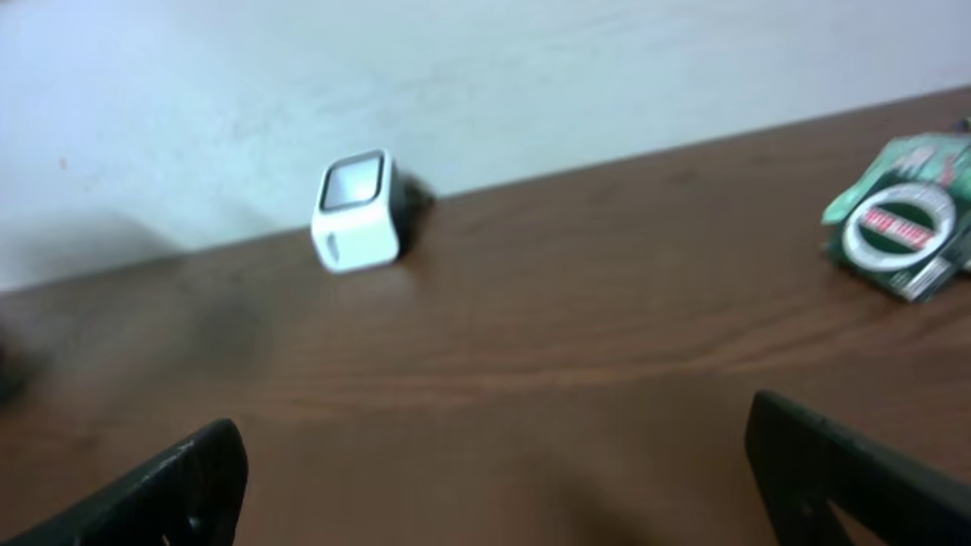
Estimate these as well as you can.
* **end effector to the dark green Zam-Buk box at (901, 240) axial:** 205 mm
* **the dark green Zam-Buk box L-R distance from jaws:** 252 mm to the right
